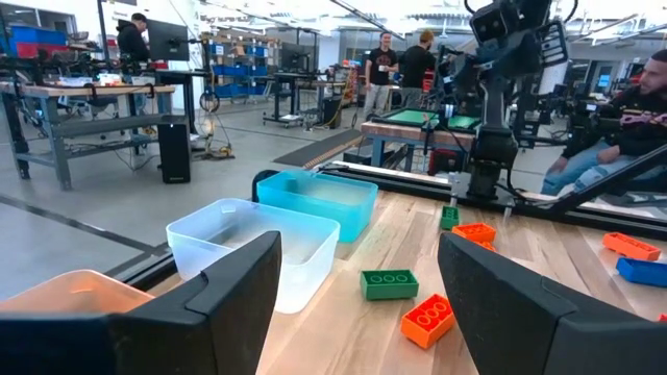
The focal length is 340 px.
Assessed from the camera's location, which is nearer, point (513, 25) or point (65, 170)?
point (513, 25)

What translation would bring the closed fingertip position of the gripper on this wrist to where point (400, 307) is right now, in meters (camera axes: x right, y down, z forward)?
(0.064, 0.115, 0.277)

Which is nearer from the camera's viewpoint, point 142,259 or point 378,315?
point 378,315

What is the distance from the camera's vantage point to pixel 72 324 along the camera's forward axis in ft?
0.11

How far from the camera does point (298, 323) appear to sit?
35.3 cm

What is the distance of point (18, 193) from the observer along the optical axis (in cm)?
264.8

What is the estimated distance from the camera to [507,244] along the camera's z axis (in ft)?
1.81

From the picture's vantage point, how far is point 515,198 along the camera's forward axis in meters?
0.70

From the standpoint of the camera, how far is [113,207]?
2500 millimetres

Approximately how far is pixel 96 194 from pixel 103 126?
629 mm

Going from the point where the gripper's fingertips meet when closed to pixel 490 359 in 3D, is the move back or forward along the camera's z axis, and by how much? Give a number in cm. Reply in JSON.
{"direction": "back", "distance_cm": 2.8}

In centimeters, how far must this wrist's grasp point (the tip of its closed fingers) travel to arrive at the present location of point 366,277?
30.5

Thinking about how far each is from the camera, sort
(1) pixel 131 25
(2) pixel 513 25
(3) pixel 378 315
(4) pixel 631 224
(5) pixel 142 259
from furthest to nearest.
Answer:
(1) pixel 131 25, (5) pixel 142 259, (4) pixel 631 224, (2) pixel 513 25, (3) pixel 378 315

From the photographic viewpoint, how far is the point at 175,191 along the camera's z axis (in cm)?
287.3

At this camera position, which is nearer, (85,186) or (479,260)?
(479,260)

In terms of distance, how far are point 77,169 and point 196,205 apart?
5.263ft

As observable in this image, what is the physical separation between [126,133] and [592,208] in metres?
4.27

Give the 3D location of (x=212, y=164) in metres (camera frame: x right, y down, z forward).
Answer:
(-1.345, -0.290, 3.658)

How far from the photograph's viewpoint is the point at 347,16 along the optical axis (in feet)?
14.50

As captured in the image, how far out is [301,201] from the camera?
0.57m

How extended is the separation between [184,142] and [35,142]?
1.80m

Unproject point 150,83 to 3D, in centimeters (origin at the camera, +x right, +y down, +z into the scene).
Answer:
(-154.9, -89.4, 279.7)

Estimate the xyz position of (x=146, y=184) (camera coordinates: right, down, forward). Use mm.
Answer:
(-1679, -52, 2972)

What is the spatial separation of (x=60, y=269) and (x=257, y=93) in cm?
366.0

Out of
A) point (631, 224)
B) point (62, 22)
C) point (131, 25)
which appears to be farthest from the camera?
point (62, 22)

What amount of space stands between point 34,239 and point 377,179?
7.649 feet

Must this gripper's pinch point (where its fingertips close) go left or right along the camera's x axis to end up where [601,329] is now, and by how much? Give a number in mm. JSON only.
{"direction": "right", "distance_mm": 32}
